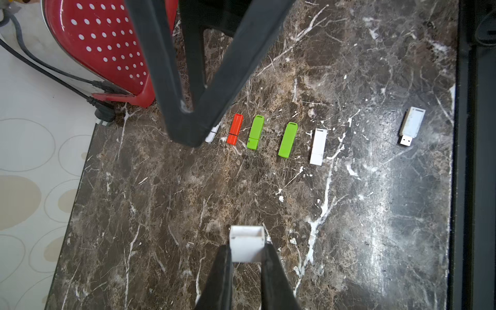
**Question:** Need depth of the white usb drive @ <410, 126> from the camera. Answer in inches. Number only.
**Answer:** 9.8

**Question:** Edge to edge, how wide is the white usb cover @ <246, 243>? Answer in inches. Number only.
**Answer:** 0.7

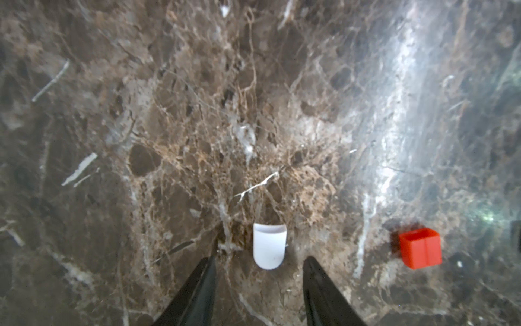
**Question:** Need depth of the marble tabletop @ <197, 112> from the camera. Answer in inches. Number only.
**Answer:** 3.6

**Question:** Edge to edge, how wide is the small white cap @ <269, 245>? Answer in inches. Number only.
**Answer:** 0.7

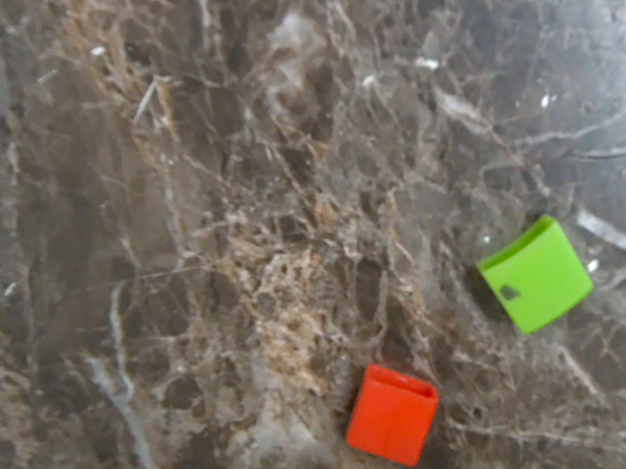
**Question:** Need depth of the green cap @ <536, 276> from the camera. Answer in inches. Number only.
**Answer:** 3.8

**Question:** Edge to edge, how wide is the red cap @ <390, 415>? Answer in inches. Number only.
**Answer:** 0.7

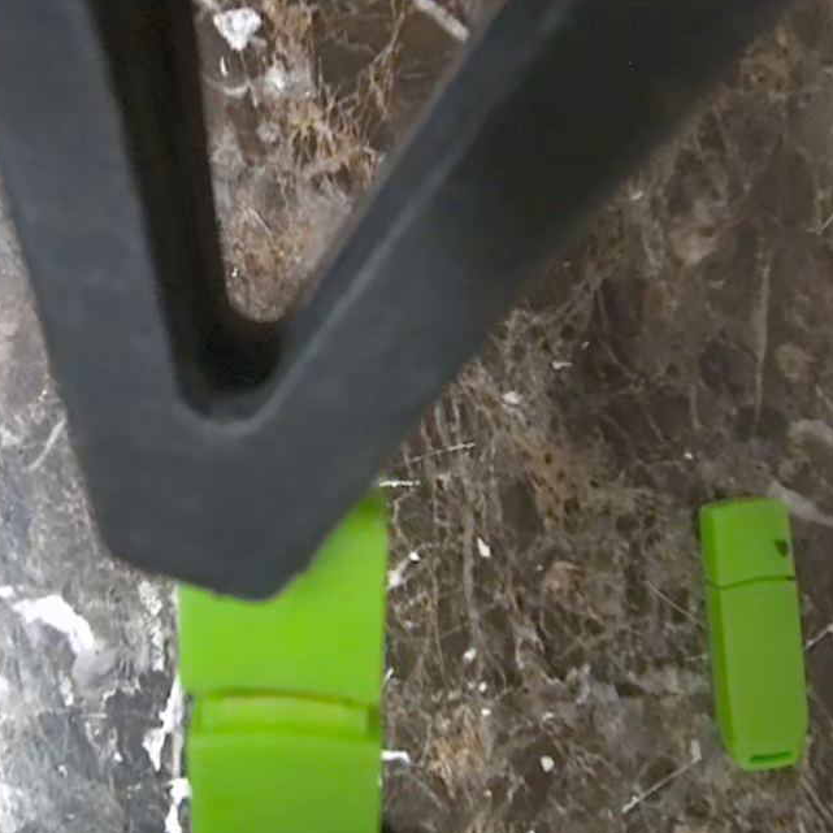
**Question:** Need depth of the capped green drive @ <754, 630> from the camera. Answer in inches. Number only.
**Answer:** 8.0

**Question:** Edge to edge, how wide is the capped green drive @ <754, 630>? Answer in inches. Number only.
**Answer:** 0.9

